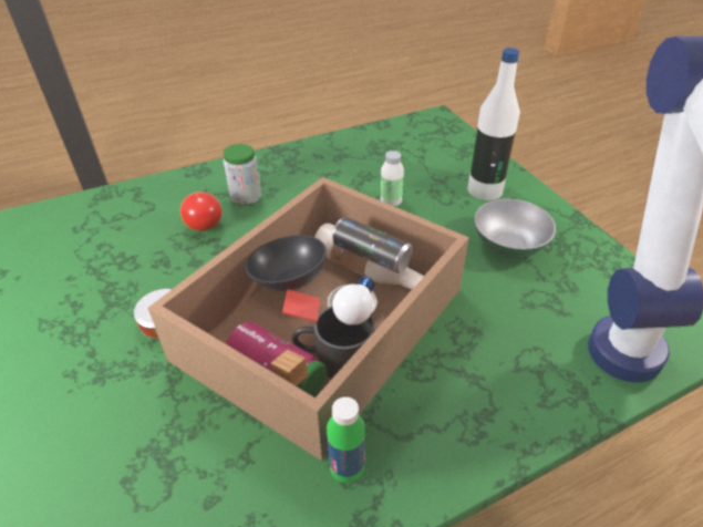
Straight-line distance, the jar near <241, 174> to the bottle near <392, 179>: 29.7 cm.
The camera depth at the block near <290, 368> is 73.2 cm.
distance from the can near <372, 245> to the block near <290, 368> is roughly 27.5 cm
